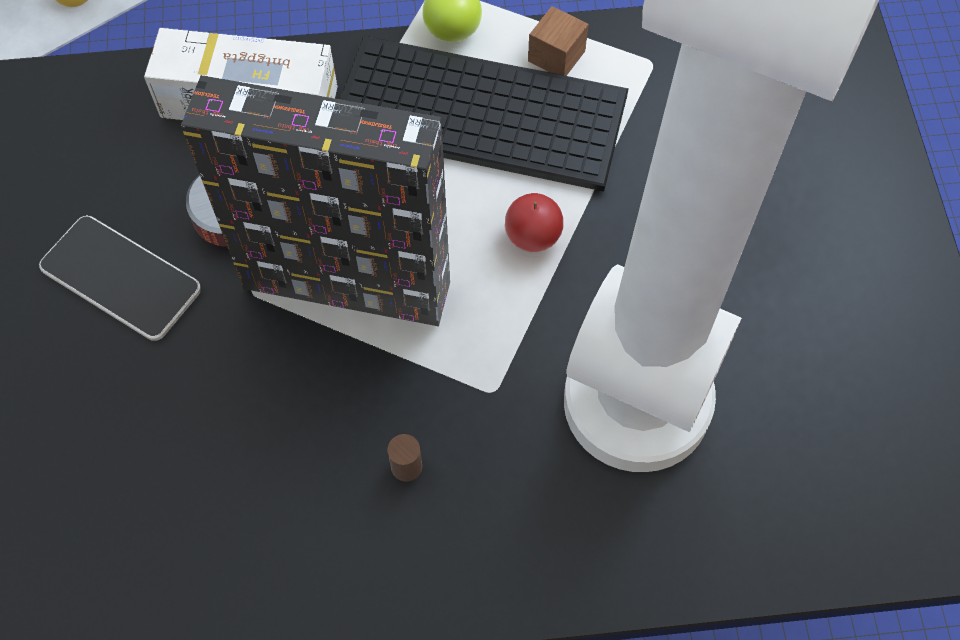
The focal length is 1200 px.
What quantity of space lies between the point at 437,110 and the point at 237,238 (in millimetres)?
290

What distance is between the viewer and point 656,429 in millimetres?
1104

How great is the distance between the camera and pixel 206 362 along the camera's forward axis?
3.854 ft

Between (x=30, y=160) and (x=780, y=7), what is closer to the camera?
(x=780, y=7)

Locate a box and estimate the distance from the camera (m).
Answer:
[325, 197], 1.012 m

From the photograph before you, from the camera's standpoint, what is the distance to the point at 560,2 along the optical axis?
2205mm

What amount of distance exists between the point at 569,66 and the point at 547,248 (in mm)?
236

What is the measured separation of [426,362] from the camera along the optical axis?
3.847ft

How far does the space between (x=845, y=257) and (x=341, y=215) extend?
52.8 cm

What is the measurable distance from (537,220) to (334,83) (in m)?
0.293

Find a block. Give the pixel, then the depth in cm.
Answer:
(557,42), 128.9 cm

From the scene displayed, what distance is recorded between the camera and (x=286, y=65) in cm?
124.6

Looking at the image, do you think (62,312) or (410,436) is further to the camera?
(62,312)

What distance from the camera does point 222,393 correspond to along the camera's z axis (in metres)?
1.160

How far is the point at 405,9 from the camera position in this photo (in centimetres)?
219.9

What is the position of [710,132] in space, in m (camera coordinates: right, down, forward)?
(0.143, -0.116, 0.745)

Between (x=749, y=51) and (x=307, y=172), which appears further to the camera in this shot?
(x=307, y=172)

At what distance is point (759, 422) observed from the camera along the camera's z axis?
3.755 ft

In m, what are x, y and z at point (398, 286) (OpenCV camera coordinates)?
(-0.077, -0.032, 1.130)
